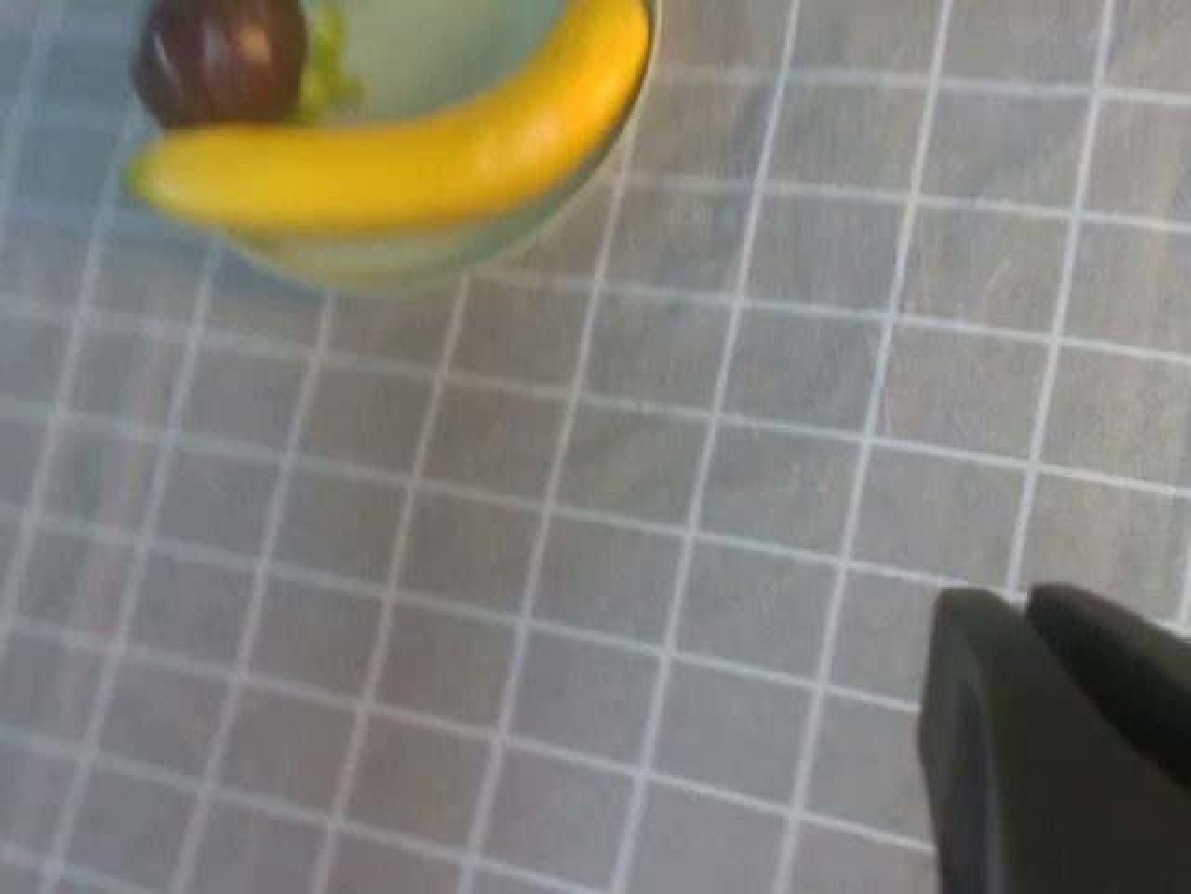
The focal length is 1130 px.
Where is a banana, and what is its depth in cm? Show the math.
Position in the image: (466, 162)
Opposite edges: (187, 221), (643, 70)
Size in pixels = √((643 - 187)² + (221 - 70)²) = 480 px
Actual size ≈ 15.9 cm
Depth = focal length · actual size / size in pixels = 1130 · 15.9 / 480 = 37.4 cm
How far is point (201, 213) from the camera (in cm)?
37.2
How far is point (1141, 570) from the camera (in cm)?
33.8
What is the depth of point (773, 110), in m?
0.382
